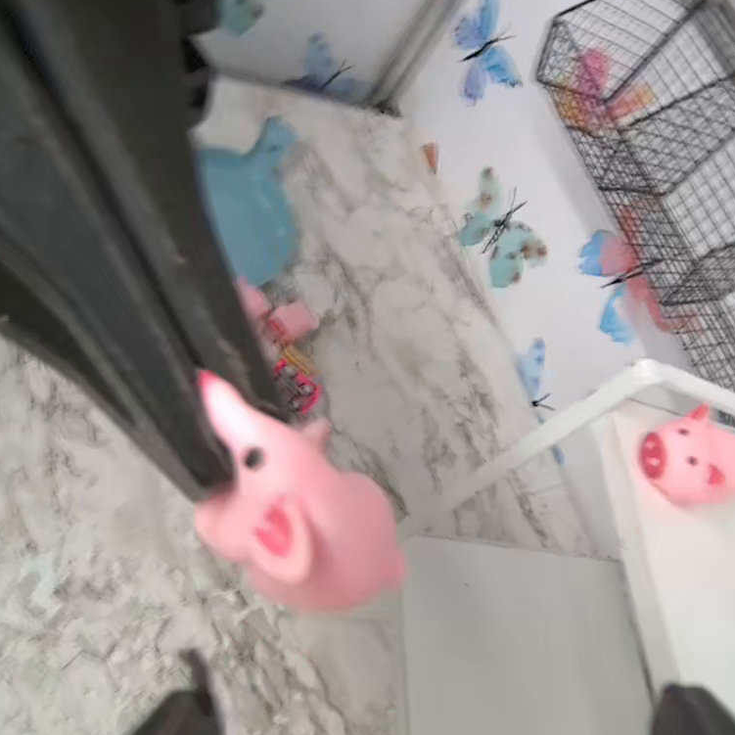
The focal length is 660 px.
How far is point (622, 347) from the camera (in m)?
0.691
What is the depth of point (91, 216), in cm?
7.6
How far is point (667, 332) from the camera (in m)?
0.654
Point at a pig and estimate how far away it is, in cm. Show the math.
Location: (696, 462)
Edges: (662, 426), (729, 498)
Span in pixels = √((729 − 662)² + (498 − 426)²) = 98 px
Physical span ≈ 3.8 cm
Depth = focal length × physical span / span in pixels = 660 × 3.8 / 98 = 25.6 cm
